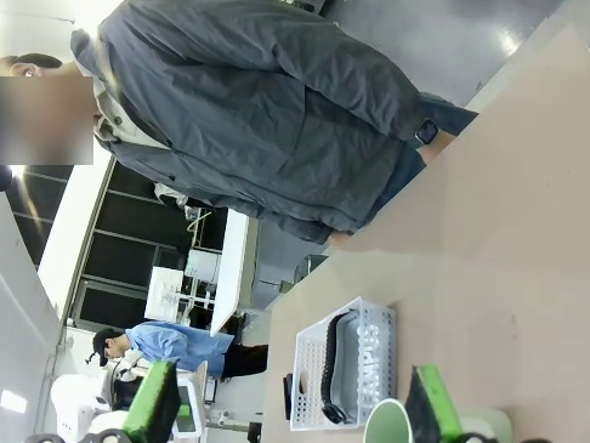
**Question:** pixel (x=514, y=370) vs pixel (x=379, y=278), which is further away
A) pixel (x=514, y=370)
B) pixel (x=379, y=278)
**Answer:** B)

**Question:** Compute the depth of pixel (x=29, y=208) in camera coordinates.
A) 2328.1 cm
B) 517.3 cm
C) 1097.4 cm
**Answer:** B)

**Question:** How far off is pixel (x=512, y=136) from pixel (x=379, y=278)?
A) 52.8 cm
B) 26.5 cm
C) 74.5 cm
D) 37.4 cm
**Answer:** D)

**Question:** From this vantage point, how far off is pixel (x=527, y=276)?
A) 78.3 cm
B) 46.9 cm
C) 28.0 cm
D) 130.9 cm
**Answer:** B)

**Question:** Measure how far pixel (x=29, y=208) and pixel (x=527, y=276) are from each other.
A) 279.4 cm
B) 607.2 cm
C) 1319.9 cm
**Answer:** B)

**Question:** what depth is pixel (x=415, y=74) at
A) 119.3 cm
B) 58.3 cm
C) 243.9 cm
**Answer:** C)

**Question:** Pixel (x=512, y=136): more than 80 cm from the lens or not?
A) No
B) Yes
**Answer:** A)

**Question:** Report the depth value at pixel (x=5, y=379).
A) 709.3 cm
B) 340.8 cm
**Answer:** B)

